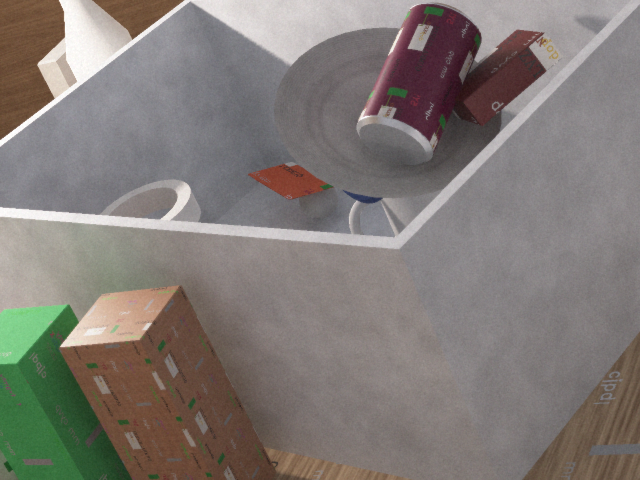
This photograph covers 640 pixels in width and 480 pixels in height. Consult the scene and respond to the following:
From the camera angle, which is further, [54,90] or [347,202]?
[54,90]

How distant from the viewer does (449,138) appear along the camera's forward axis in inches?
51.67

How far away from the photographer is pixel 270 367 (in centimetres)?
122.0

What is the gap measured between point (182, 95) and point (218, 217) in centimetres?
14.0

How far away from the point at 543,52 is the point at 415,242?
0.943 feet

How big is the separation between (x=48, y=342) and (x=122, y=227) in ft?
0.353

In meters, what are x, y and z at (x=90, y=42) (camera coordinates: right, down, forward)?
(-0.252, -0.217, 1.733)

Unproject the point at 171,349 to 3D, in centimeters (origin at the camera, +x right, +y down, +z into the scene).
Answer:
(-10.9, 8.1, 116.2)

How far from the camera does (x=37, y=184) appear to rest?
5.028 feet

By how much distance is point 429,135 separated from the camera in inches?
49.07

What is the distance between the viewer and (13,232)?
4.430ft

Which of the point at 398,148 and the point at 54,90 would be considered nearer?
the point at 398,148

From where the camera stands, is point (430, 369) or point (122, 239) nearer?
point (430, 369)

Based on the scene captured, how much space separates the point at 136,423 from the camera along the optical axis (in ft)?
3.893

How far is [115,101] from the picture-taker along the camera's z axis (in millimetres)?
1595

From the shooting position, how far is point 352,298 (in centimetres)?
109.6

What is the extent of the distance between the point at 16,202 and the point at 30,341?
35.4 centimetres
